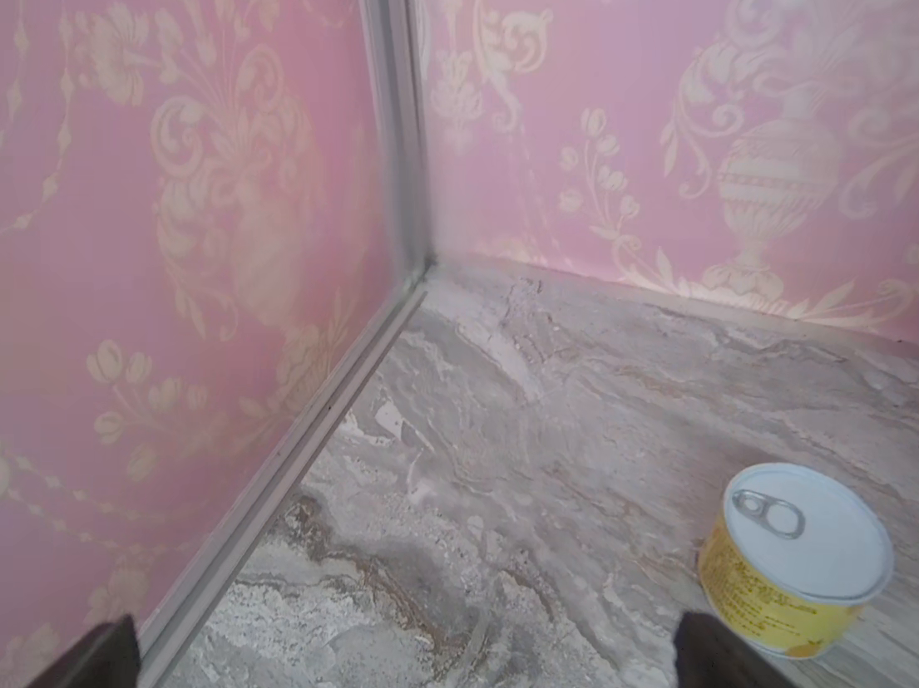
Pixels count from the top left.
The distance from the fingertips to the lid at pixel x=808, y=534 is 28.9 cm.
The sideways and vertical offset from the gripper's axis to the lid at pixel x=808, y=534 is 20.8 cm right and 13.2 cm down.
